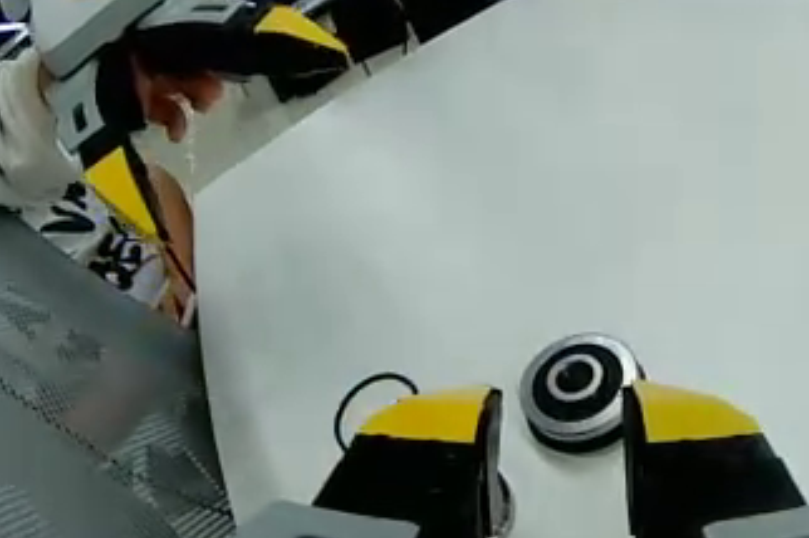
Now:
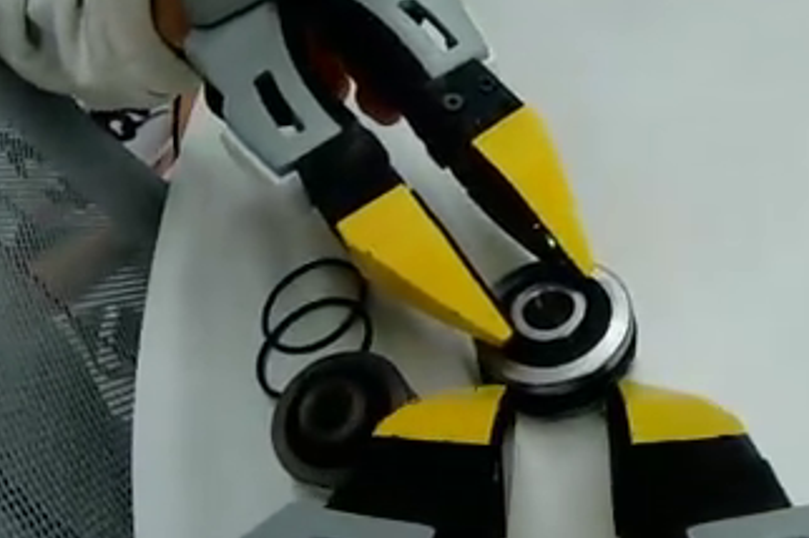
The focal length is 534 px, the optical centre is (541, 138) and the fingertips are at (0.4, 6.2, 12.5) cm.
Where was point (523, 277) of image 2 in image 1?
[552, 353]
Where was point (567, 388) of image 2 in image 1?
[590, 435]
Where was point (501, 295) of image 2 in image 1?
[536, 370]
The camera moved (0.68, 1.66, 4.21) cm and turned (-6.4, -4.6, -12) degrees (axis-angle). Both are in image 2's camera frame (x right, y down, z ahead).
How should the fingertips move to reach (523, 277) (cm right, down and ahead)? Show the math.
In image 1: (552, 353)
Lens distortion: too large to triangulate
Depth by eye: about 13.7 cm
Right of the camera = (x - centre x) * depth / focal length = (523 - 541) * 13.7 / 534 = -0.5 cm
Down from the camera = (y - centre y) * depth / focal length = (277 - 138) * 13.7 / 534 = 3.6 cm
From the fingertips = (right, down, depth) - fingertips = (-0.5, 3.6, 13.7) - (0.4, 6.2, 12.5) = (-0.9, -2.6, 1.2) cm
Between the fingers? no
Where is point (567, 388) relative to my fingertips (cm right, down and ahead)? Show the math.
In image 1: (590, 435)
Lens distortion: too large to triangulate
Depth by eye: about 11.6 cm
Right of the camera: about 0.6 cm
Down from the camera: about 5.9 cm
From the fingertips = (right, down, depth) - fingertips = (0.6, 5.9, 11.6) - (0.4, 6.2, 12.5) = (0.2, -0.3, -0.9) cm
Between the fingers? yes
